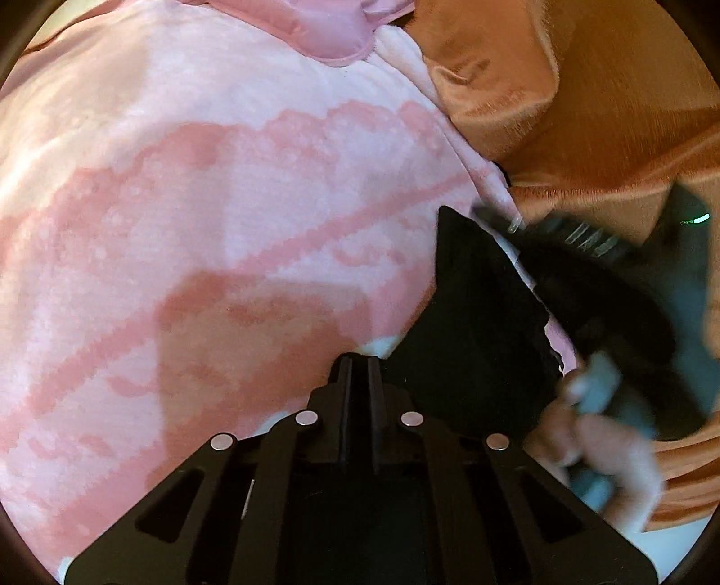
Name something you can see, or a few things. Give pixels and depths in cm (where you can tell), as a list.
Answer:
- pink blanket (203,216): 10.2 cm
- black cloth (477,324): 18.6 cm
- orange curtain (608,104)

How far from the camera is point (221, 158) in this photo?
11.1 cm

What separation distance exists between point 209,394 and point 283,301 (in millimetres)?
51

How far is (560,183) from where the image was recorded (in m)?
0.240

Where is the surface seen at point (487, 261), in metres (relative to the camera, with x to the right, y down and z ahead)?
(0.107, -0.027, 0.210)

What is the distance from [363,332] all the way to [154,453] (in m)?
0.112

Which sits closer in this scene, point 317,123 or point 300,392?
point 300,392

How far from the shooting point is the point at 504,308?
21.0 cm

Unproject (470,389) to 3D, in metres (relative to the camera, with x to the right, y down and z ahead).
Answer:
(0.076, 0.065, 0.169)

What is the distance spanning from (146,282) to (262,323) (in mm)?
52

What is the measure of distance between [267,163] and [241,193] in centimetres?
2.4

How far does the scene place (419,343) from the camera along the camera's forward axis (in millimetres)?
154

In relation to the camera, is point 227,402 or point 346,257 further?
point 346,257

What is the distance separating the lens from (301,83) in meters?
0.149

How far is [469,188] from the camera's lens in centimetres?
22.9

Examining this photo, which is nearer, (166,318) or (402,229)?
(166,318)

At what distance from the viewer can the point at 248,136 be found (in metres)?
0.121

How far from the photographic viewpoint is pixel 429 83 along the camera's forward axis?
190 millimetres
